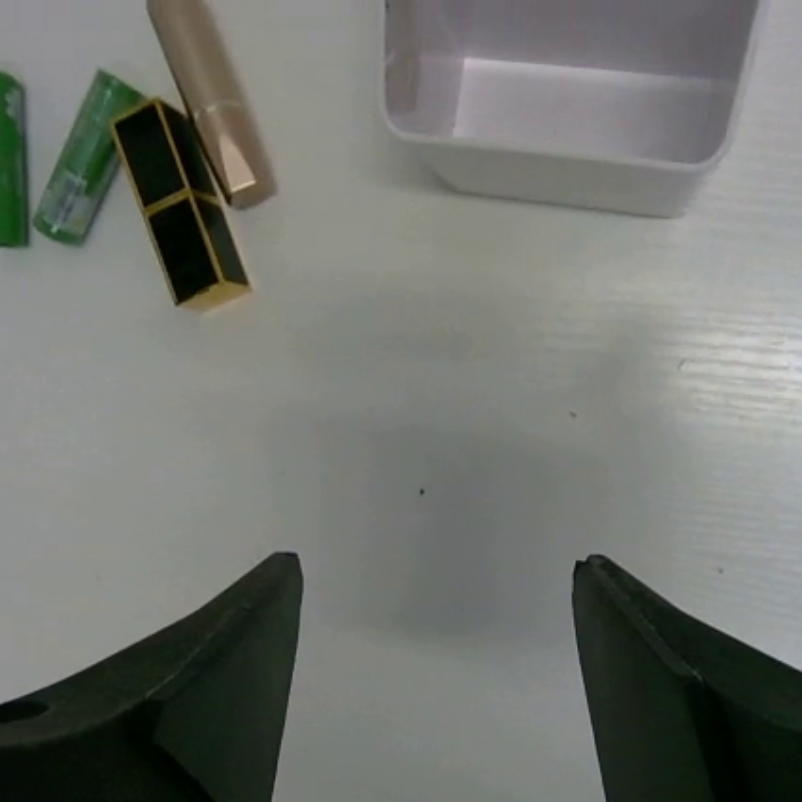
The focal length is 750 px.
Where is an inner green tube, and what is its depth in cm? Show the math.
Location: (85, 159)
Opposite edges: (55, 240), (125, 81)
Apparent size = √((125 - 55)² + (240 - 81)²) = 174 px
Actual size ≈ 6.8 cm
Depth = focal length · actual size / apparent size = 750 · 6.8 / 174 = 29.3 cm
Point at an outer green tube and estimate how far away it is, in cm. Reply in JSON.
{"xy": [0, 153], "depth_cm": 29.7}
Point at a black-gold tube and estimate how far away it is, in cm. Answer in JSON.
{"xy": [183, 202], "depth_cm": 27.3}
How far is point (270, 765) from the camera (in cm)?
12.4
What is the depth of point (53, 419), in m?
0.322
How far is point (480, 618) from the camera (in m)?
0.290
